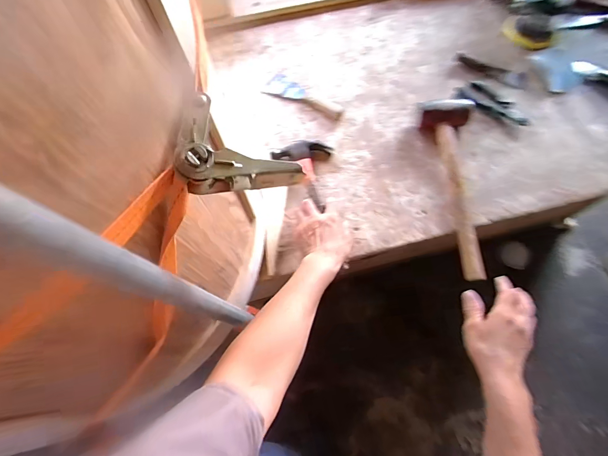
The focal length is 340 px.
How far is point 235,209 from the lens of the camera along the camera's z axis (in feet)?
1.58

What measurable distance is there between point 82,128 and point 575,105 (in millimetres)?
876

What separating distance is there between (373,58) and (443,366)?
1.04 meters

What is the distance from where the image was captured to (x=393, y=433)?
4.046ft

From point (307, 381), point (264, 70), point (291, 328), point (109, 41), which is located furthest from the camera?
point (307, 381)

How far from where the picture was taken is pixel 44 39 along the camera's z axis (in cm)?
16.5

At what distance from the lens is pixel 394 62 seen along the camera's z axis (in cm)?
77.7

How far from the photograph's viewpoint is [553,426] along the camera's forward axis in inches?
47.34

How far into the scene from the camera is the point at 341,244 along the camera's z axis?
0.58 meters

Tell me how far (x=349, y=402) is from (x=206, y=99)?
1.25 metres

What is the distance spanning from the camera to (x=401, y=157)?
71.8 centimetres

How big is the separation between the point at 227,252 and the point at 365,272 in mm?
893

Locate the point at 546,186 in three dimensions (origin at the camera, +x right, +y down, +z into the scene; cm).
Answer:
(46.3, -8.0, 65.6)

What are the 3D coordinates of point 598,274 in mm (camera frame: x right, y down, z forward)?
(1225, 193, 1429)

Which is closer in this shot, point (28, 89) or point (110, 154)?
point (28, 89)

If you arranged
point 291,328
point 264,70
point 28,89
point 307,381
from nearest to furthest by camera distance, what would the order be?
point 28,89, point 291,328, point 264,70, point 307,381

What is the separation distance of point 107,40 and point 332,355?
1257 millimetres

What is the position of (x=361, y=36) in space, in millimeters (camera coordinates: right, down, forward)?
(140, -468, 841)

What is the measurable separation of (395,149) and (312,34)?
37.8 centimetres

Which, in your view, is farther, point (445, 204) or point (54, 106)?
point (445, 204)

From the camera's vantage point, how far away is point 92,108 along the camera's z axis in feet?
0.66

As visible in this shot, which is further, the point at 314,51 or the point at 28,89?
the point at 314,51

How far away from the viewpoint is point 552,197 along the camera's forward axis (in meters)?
0.64
